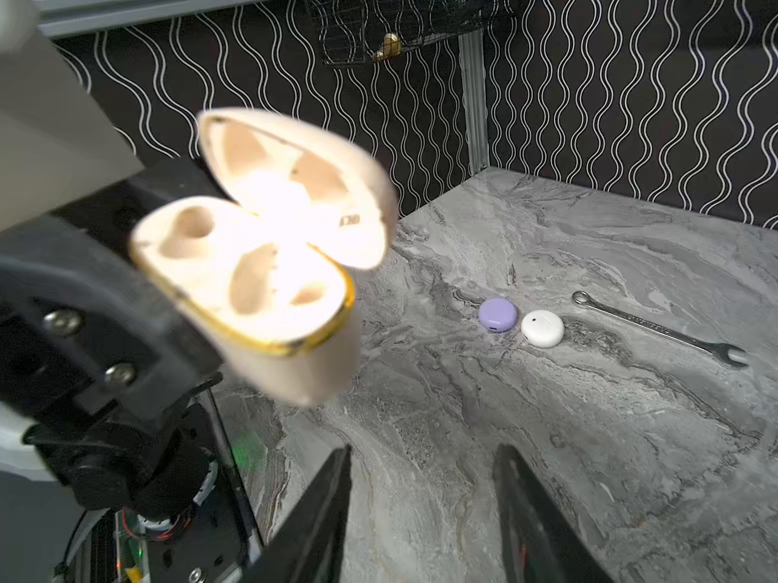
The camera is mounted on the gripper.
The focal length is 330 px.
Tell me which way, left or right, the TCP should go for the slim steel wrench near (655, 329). right
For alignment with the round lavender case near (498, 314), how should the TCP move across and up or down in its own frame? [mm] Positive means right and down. (+101, +148)
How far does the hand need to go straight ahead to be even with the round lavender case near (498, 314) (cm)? 29.9
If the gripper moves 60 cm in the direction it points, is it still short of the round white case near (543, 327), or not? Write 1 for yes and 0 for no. 0
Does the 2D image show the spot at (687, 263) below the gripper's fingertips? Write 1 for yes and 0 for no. 0
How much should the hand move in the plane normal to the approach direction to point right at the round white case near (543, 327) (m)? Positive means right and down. (+0.147, +0.142)
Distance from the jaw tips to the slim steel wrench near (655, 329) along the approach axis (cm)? 25.7
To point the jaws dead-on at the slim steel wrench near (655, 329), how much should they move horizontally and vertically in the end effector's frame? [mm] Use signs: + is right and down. (+276, +141)
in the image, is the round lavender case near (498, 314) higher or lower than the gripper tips higher
